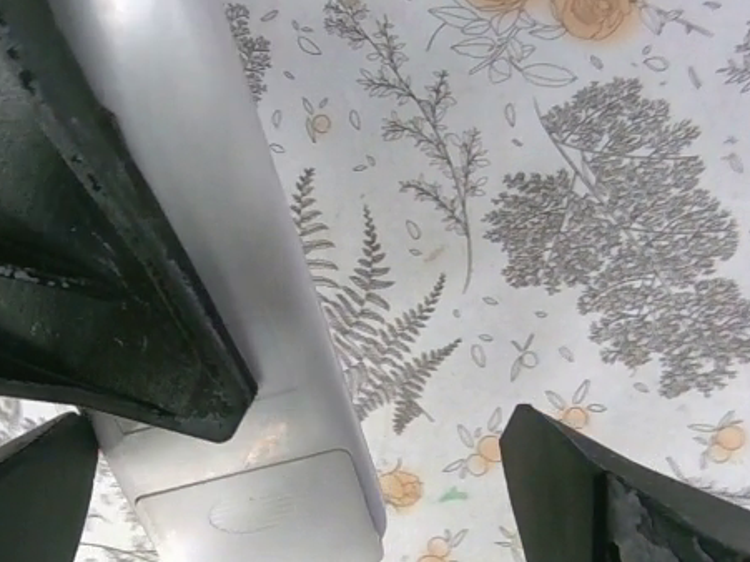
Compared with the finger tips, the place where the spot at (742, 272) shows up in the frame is higher.
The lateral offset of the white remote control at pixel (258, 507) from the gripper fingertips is 9 mm to the left.
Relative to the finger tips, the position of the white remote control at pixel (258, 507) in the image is lower.
